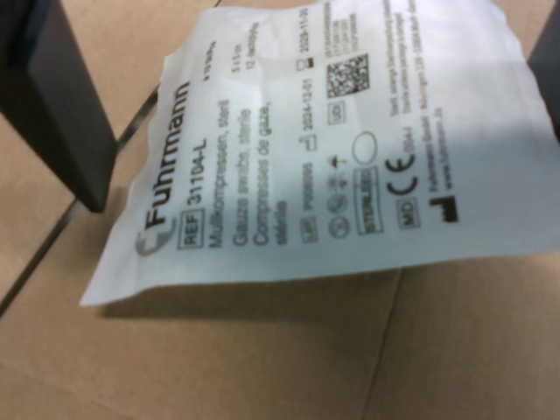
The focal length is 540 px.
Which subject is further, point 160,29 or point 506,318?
point 160,29

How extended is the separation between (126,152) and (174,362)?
0.186 ft

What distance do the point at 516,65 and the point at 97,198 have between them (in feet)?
0.278

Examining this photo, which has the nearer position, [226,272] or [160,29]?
[226,272]

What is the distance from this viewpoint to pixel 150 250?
10.5 cm

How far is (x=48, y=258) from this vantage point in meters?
0.118

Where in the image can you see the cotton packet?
[333,150]

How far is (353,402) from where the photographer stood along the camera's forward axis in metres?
0.104

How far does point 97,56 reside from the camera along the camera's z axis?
156mm

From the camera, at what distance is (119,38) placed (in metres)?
0.161

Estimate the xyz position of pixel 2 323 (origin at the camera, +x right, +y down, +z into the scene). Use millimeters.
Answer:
(-56, 23, 109)

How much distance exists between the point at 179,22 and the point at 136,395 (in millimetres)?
112

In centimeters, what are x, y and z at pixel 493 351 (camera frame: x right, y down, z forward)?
(4.3, 2.9, 11.1)

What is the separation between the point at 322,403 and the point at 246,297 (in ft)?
0.087

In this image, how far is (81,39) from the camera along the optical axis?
0.523 ft

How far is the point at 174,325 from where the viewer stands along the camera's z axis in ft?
0.363

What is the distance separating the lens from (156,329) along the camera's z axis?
0.110 metres

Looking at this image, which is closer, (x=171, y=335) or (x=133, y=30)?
(x=171, y=335)
